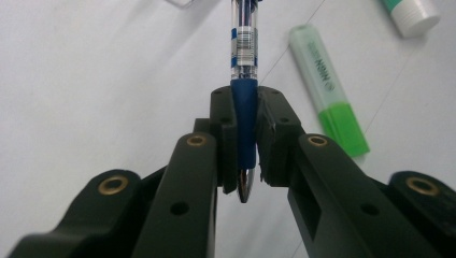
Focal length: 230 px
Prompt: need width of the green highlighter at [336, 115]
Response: roughly 2.2 cm

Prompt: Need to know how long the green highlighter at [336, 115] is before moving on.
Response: roughly 11.6 cm

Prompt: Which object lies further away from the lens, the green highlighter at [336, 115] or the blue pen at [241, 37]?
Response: the green highlighter

